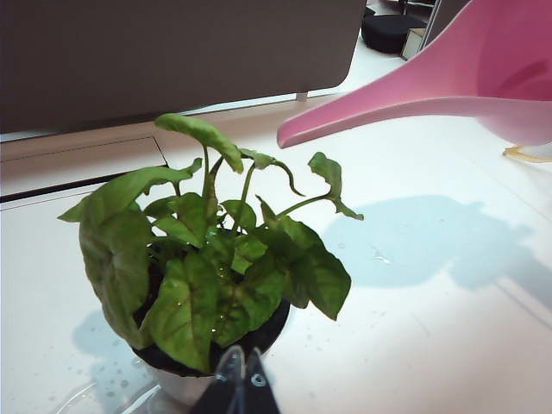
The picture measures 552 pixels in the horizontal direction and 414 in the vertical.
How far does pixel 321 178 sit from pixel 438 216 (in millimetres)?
189

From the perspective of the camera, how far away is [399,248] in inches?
21.41

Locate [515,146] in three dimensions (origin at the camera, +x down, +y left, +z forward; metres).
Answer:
(-0.121, -0.454, 0.771)

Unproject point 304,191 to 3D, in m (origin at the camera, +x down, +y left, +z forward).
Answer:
(-0.025, -0.032, 0.608)

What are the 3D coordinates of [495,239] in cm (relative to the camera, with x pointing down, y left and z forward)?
(4.6, -31.4, 58.2)

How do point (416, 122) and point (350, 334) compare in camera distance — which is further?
point (416, 122)

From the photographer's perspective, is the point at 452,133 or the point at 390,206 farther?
the point at 452,133

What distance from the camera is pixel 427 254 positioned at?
0.542m

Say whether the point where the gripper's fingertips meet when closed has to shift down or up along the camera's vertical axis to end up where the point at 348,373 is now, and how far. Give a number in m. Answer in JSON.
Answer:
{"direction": "down", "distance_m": 0.133}

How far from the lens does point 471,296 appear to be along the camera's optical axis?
1.636 ft

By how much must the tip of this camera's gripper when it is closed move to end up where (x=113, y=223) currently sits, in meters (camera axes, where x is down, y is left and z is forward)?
(-0.032, 0.059, 0.063)

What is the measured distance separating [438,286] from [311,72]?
476 mm

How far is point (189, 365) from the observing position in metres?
0.181

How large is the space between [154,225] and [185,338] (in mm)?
78

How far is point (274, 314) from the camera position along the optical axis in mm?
299

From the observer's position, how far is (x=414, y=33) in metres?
0.992

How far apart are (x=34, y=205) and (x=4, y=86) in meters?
0.178

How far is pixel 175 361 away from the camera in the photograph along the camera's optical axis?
0.265 metres

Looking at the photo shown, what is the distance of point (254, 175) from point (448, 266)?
0.313 metres

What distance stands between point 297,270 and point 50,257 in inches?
14.21

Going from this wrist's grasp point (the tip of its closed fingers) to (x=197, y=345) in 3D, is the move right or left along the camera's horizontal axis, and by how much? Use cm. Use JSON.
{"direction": "left", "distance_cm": 3.1}

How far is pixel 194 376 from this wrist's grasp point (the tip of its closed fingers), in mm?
190

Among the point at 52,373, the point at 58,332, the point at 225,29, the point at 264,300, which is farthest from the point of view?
the point at 225,29

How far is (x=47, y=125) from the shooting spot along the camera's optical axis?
61.0 cm

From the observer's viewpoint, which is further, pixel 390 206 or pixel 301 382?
pixel 390 206

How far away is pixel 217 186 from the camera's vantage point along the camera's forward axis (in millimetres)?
591

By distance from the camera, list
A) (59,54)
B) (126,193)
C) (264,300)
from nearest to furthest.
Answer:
1. (126,193)
2. (264,300)
3. (59,54)
